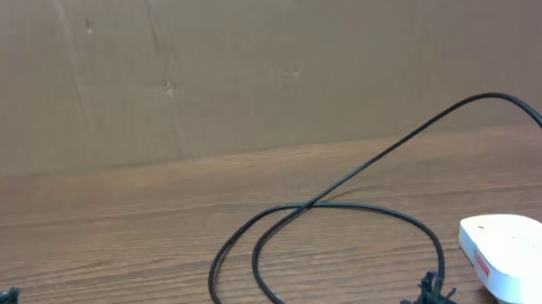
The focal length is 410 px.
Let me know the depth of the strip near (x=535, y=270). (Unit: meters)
0.285 meters
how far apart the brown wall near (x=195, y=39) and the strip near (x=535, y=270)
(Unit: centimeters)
47.4 centimeters
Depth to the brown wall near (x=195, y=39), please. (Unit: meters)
0.582 meters
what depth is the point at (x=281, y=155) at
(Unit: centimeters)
61.4 centimeters
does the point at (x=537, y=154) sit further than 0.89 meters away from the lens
nope
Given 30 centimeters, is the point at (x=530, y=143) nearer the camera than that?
nope
